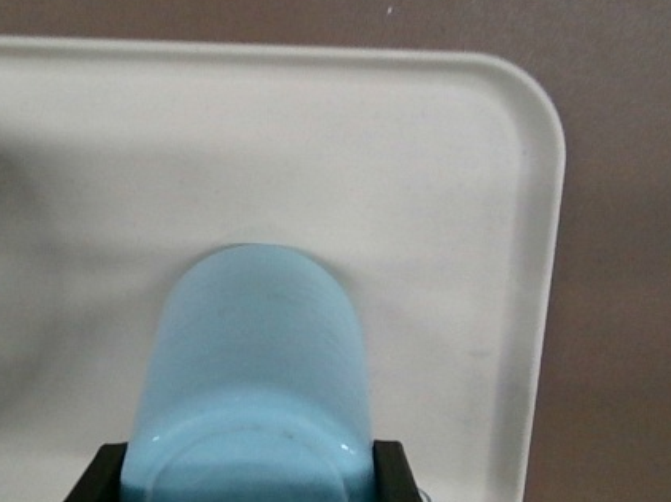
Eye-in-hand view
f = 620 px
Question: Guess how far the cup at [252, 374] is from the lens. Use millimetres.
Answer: Looking through the camera, the cup at [252, 374] is about 135mm away.

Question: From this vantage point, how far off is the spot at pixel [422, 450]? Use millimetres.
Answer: From where the picture was taken, the spot at pixel [422, 450] is about 232mm away.

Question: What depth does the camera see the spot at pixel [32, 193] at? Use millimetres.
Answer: The spot at pixel [32, 193] sits 194mm from the camera.

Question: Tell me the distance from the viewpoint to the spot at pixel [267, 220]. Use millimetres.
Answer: Looking through the camera, the spot at pixel [267, 220] is about 206mm away.

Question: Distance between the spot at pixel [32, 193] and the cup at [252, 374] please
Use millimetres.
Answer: The spot at pixel [32, 193] and the cup at [252, 374] sit about 110mm from each other.

